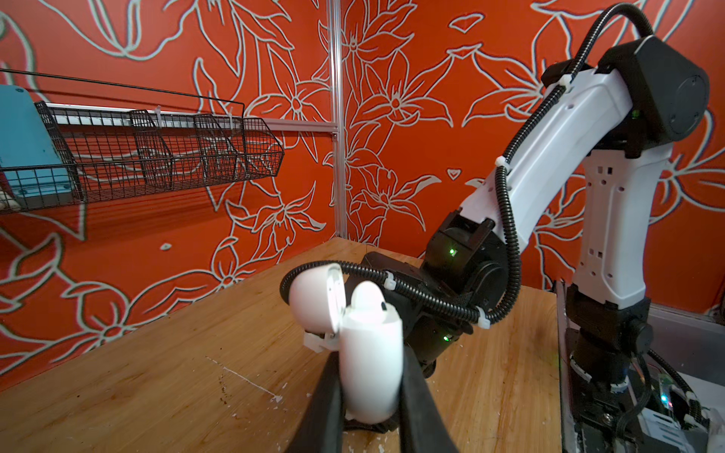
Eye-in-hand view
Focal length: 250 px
Q1. Which one's nearer, the spot at pixel (145,98) or the spot at pixel (364,76)? Answer in JSON.
A1. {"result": "spot at pixel (145,98)"}

Q2. Distance of the spot at pixel (88,221) from camera < 800 millimeters? Answer in JSON.
A2. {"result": true}

Q3. Find the distance between the spot at pixel (351,140) and the spot at pixel (271,362). I need it in millimetres. Answer in JSON.
A3. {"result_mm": 731}

